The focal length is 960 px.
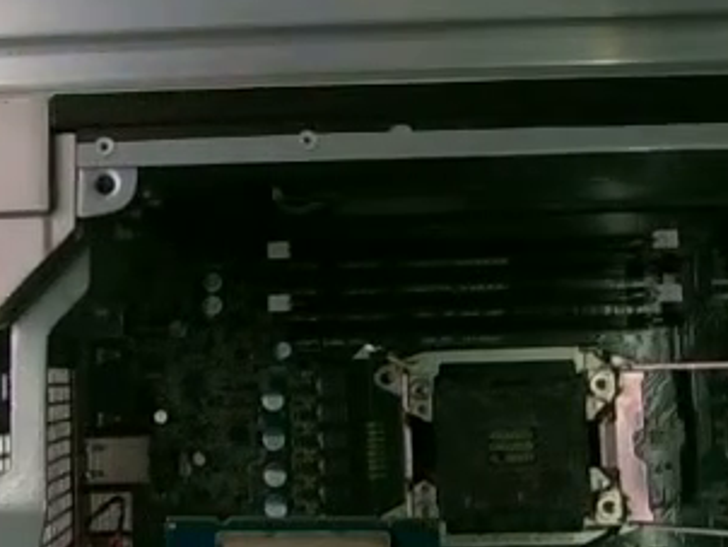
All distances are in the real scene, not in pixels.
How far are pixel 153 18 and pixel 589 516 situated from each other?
0.272m

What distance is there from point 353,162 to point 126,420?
0.567 ft

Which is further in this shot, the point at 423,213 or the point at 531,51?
the point at 531,51

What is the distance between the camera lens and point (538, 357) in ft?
1.259

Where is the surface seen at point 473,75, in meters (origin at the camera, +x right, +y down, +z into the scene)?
(0.046, -0.085, 0.418)

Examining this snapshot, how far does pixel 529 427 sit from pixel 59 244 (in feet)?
0.707

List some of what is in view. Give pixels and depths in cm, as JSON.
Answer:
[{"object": "socket", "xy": [507, 446], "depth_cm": 37.9}, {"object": "case wall", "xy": [25, 425], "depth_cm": 23.5}]

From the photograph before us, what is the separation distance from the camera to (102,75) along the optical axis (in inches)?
15.84

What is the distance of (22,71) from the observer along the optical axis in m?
0.399

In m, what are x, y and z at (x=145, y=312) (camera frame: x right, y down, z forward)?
(-0.087, 0.015, 0.373)

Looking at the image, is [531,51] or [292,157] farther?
[531,51]

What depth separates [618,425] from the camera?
37.7 cm

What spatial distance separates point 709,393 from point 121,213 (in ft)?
0.844

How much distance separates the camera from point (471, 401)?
0.379 m

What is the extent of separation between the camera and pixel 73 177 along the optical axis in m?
0.229

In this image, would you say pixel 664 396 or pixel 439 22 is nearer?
pixel 664 396

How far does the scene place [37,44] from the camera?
0.401 meters

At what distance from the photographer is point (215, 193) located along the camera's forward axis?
251 millimetres
